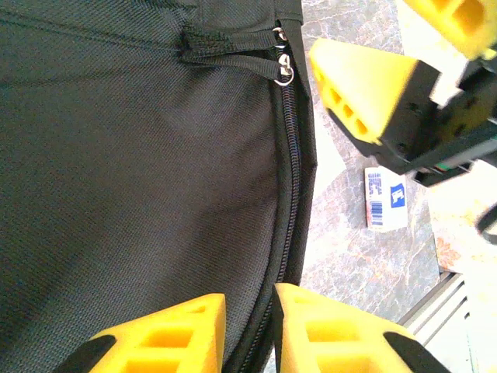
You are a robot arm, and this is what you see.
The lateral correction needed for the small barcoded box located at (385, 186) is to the right.
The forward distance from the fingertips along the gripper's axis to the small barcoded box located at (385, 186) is 254 millimeters.
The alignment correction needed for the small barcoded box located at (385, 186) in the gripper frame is 160 millimeters to the right and 82 millimeters down.
